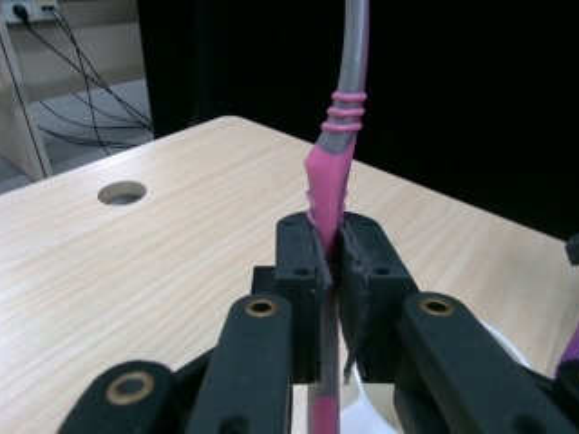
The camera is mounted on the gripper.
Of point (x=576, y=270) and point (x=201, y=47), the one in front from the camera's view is point (x=576, y=270).
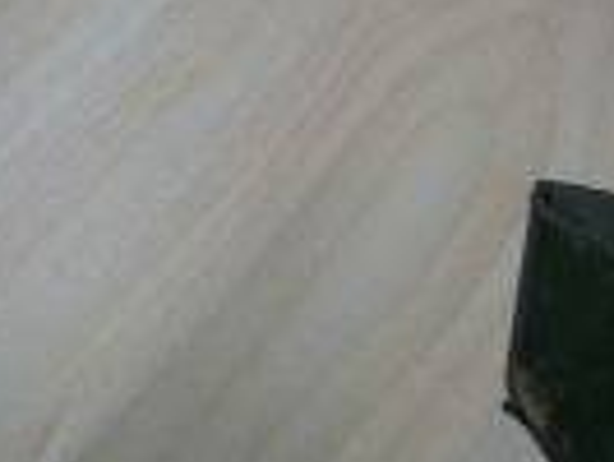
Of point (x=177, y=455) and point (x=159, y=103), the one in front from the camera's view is point (x=177, y=455).
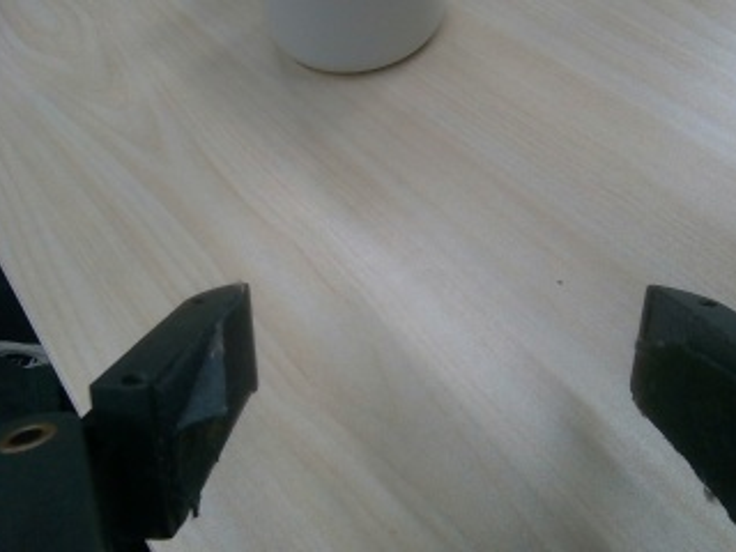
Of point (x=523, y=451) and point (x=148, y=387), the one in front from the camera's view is point (x=148, y=387).
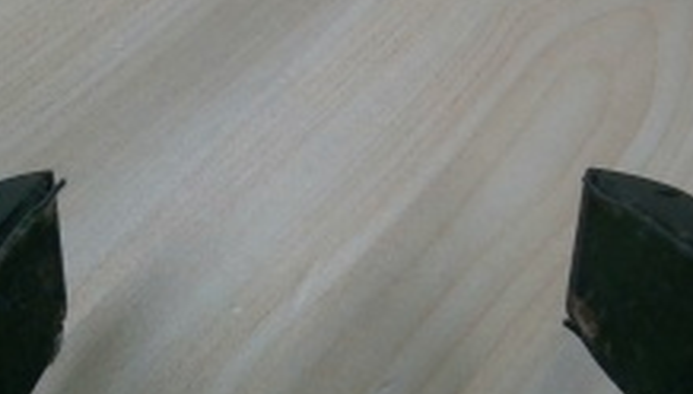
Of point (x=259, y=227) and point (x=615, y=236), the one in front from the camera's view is point (x=615, y=236).
